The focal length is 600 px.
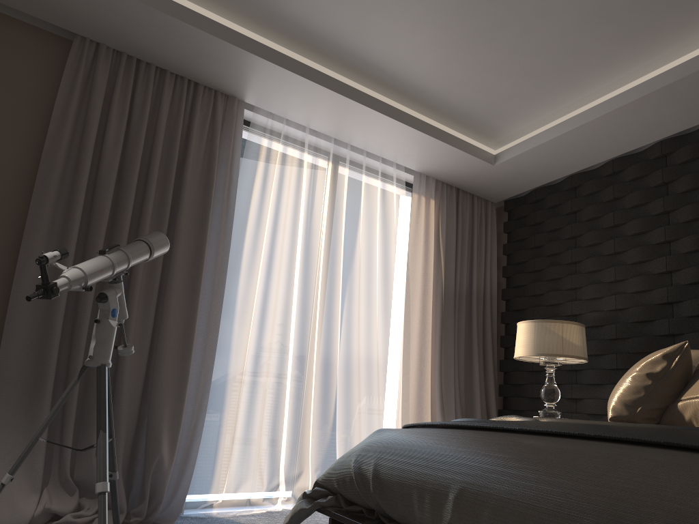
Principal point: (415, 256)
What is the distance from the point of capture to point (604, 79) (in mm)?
3681

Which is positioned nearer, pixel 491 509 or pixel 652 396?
pixel 491 509

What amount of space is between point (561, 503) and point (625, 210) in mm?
3122

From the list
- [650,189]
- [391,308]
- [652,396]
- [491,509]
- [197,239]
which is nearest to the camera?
[491,509]

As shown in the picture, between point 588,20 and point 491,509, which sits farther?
point 588,20

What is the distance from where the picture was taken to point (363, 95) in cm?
383

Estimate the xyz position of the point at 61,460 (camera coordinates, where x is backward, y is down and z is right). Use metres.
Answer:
(-2.85, 0.97, -1.68)

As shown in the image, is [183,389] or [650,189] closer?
[183,389]

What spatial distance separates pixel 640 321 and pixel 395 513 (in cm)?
252

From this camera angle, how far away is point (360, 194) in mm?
4415

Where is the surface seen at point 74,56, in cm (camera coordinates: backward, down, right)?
(-325, -108, -184)

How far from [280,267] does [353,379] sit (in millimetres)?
930

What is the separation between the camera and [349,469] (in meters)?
2.25

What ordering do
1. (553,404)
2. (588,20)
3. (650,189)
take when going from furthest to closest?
(650,189)
(553,404)
(588,20)

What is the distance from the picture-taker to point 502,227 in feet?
17.8

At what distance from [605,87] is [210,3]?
2.37 meters

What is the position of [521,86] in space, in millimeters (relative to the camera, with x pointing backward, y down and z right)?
(-3821, -1080, 673)

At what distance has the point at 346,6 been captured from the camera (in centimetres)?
317

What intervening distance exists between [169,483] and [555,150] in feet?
10.5

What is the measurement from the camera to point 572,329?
3694 millimetres

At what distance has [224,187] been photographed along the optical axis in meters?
3.66

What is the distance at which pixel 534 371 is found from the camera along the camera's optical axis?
4.67 m

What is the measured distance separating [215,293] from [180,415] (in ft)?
2.33
